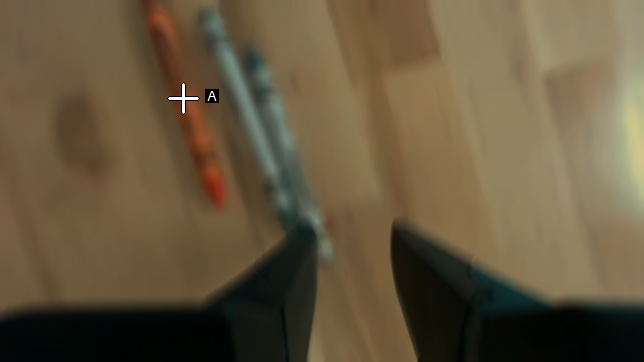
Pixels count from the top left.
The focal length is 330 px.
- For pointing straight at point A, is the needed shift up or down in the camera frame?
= up
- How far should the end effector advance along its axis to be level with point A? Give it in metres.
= 0.031
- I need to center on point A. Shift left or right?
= left
